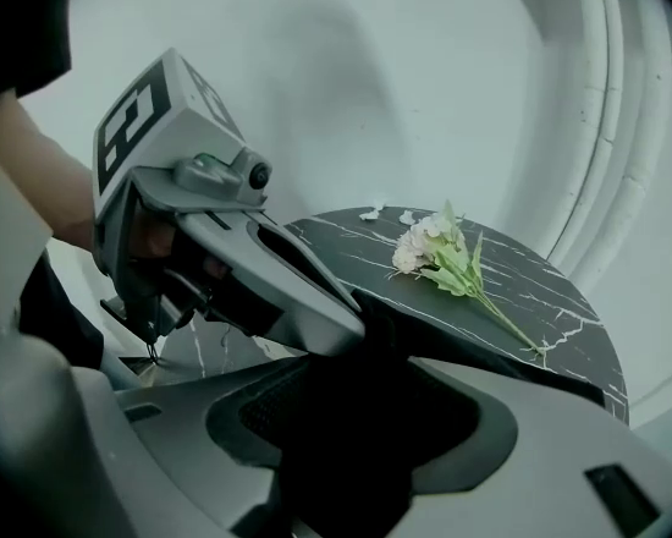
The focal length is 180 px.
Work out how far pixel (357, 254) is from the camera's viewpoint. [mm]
~353 millimetres
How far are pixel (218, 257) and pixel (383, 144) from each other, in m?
~0.535 metres
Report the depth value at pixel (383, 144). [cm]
~44.4 centimetres
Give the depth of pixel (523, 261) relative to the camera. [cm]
~30.6 centimetres
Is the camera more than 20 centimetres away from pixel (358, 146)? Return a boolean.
True
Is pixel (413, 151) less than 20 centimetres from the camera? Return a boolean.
False
